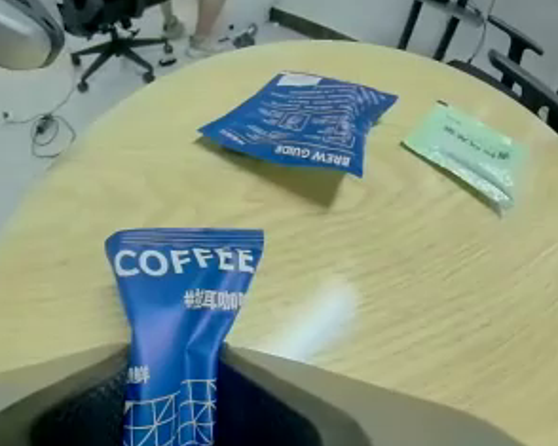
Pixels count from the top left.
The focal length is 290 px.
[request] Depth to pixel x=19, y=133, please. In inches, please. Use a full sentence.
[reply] Pixel x=19, y=133 appears at a camera distance of 46.0 in.
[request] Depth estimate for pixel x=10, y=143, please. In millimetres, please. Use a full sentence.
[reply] Pixel x=10, y=143 appears at a camera distance of 1120 mm.
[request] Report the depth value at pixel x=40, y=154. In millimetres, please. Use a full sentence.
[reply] Relative to the camera, pixel x=40, y=154 sits at a depth of 1134 mm.
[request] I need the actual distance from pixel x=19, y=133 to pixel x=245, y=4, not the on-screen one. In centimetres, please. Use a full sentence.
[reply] The 3D distance between pixel x=19, y=133 and pixel x=245, y=4 comes to 201.0 cm.
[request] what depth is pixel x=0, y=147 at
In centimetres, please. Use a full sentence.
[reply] Along the camera's viewing axis, pixel x=0, y=147 is 109.1 cm out.
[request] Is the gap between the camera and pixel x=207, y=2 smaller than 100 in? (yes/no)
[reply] Yes
